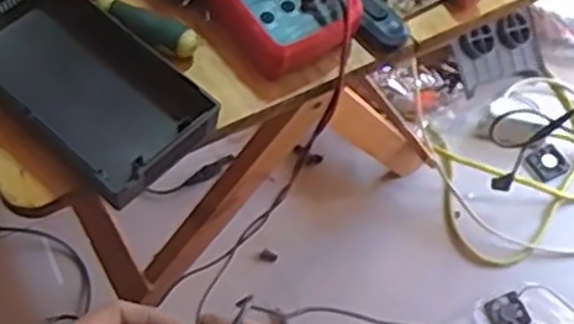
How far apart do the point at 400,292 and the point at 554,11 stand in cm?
55.9

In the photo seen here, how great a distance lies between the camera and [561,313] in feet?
3.518

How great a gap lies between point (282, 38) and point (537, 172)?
2.504ft

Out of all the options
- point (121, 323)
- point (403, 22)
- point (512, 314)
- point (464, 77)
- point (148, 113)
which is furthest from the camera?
point (464, 77)

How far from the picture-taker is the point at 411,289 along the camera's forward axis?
109.8 cm

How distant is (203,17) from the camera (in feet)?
1.931

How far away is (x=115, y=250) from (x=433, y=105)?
559 millimetres

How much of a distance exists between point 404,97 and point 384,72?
0.159 feet

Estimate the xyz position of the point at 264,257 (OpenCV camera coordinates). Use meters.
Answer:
(-0.032, 0.136, 1.096)

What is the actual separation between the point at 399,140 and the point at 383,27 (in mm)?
476

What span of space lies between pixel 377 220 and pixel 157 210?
1.056ft

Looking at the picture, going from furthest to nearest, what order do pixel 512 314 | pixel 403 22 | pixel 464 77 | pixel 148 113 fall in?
pixel 464 77 → pixel 512 314 → pixel 403 22 → pixel 148 113

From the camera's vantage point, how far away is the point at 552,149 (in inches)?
48.54

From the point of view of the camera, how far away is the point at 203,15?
58.9 centimetres

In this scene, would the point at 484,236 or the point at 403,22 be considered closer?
the point at 403,22

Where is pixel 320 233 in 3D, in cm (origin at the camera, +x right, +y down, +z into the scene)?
(4.8, 10.4, 113.3)

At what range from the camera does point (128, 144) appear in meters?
0.528

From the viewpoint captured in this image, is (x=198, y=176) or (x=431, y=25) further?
(x=198, y=176)

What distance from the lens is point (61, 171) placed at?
51.7 cm

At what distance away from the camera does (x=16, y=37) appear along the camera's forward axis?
0.579m

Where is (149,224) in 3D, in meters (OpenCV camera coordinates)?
(-0.200, 0.091, 1.119)

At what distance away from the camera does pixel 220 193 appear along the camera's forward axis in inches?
33.70

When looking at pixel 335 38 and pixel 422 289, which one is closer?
pixel 335 38
